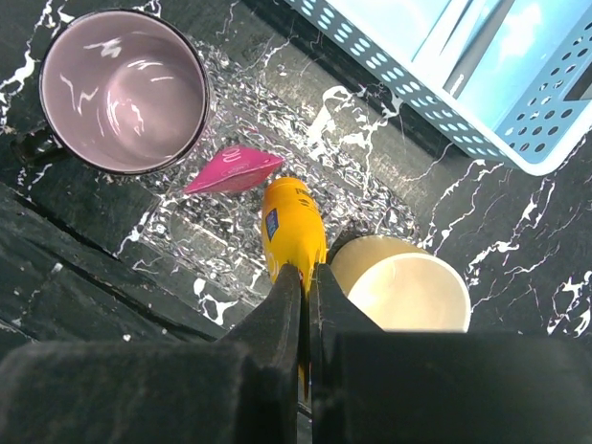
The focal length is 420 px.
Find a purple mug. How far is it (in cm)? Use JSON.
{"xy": [125, 87], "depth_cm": 30.0}
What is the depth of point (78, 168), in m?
0.310
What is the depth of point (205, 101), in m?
0.230
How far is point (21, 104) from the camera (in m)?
0.298
